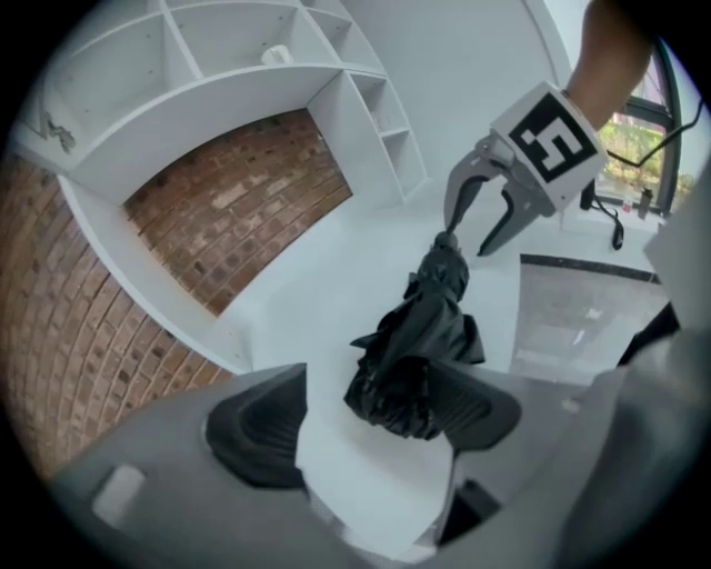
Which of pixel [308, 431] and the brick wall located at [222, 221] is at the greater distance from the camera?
The brick wall located at [222, 221].
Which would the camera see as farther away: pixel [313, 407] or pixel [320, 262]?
Pixel [320, 262].
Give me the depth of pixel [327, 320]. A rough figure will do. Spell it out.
Three hundred fifty-one millimetres.
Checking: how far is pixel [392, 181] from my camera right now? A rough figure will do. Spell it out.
Six hundred one millimetres.
